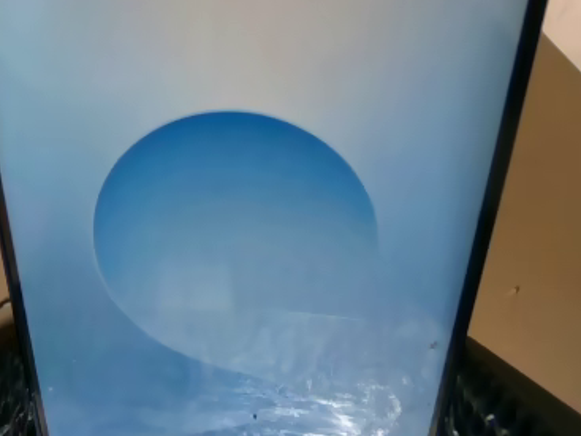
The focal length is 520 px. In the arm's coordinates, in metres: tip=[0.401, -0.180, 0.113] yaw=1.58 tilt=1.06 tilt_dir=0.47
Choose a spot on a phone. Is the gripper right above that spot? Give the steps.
Phone: at (249, 59)
Going straight down, the gripper lands at: (236, 361)
Gap right in the picture ~ 0.027 m
Gap up in the picture ~ 0.038 m
Picture right, in the arm's axes = (cos(yaw), sin(yaw)) = (cos(1.58), sin(1.58)) = (-0.009, 1.000)
Picture up, in the arm's axes = (-sin(yaw), cos(yaw)) = (-1.000, -0.009)
Move = gap right * picture right + gap up * picture up = 0.027 * (-0.009, 1.000) + 0.038 * (-1.000, -0.009) = (-0.038, 0.027) m
New position = tip + move = (0.401, -0.180) + (-0.038, 0.027) = (0.363, -0.153) m
Distance to move = sqrt((-0.038)**2 + 0.027**2) = 0.047 m
Lined up (within 0.02 m)? 0.047 >= 0.02, so no
